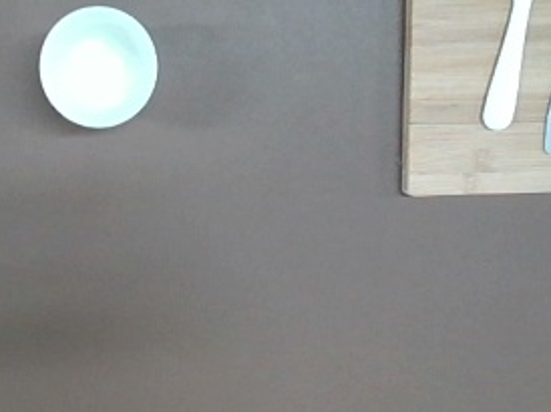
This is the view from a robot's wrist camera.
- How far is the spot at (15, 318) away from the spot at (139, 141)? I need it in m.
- 0.17 meters
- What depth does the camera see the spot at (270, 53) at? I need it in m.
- 0.60 meters
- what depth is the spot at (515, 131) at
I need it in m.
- 0.62 meters
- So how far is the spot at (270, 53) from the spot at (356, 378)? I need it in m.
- 0.27 meters
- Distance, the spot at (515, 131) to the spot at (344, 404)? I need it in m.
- 0.26 meters
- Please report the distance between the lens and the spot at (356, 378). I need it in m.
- 0.64 meters
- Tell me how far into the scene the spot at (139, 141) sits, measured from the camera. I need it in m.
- 0.59 meters
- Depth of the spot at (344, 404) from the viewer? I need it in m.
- 0.65 meters
